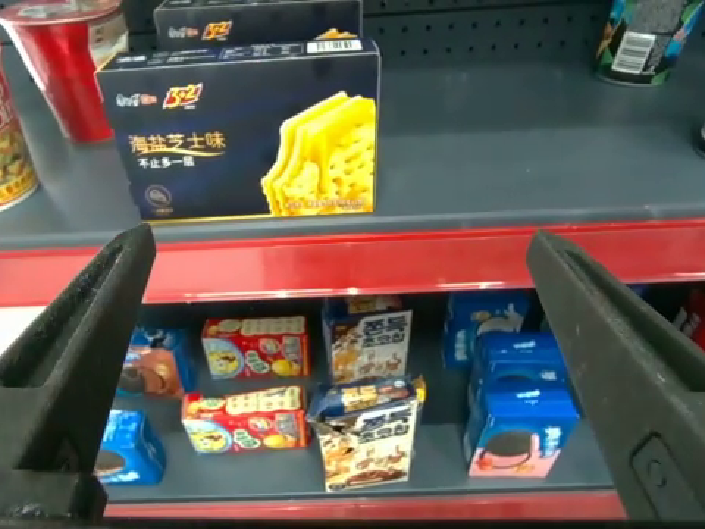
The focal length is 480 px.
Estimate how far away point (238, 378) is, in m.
0.685
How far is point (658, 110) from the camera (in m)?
0.380
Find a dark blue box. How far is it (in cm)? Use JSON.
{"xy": [246, 119], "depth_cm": 27.8}
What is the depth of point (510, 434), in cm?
51.0
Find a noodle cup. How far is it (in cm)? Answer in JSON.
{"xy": [69, 36], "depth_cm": 35.0}
